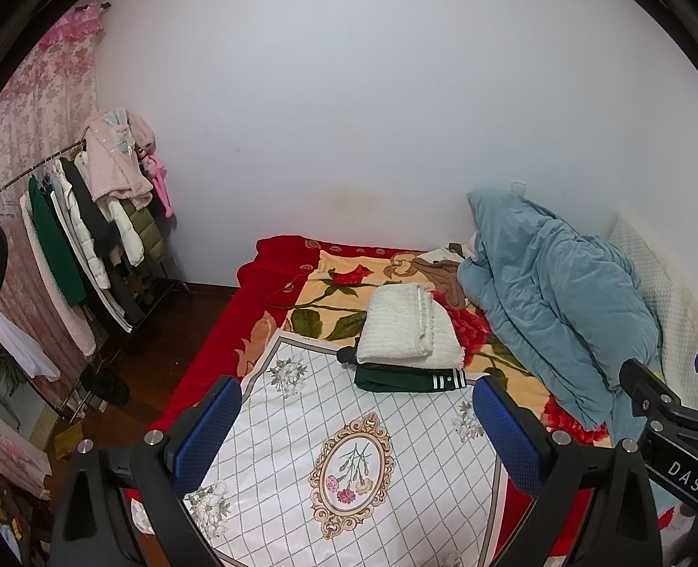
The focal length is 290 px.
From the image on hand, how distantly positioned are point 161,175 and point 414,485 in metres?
1.791

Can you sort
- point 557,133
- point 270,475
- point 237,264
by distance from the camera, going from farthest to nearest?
point 237,264 > point 557,133 > point 270,475

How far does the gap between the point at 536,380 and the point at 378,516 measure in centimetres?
64.7

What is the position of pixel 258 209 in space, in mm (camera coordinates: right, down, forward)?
(-458, -377, 1354)

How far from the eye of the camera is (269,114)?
105.1 cm

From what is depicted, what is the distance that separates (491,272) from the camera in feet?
3.280

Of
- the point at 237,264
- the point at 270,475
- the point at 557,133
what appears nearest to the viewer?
the point at 270,475

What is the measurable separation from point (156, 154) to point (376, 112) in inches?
47.53

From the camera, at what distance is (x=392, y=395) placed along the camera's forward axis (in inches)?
30.04

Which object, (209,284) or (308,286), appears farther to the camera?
(209,284)

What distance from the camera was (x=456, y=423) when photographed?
0.677 meters

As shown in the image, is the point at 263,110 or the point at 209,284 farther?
the point at 209,284

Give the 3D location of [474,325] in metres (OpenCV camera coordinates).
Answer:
(0.449, 0.150, 0.943)

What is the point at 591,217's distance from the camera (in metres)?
1.020

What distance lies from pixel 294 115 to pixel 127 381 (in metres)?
1.589

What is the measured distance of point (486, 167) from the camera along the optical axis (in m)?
1.040

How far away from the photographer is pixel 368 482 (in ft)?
1.840

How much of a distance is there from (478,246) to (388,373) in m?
0.660

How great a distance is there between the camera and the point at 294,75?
36.63 inches

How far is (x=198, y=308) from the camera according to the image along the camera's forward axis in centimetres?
160.3

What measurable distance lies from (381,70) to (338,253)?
85.8cm

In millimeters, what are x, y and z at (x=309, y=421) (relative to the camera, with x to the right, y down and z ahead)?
(-111, 372, 701)

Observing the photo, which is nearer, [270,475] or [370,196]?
[270,475]
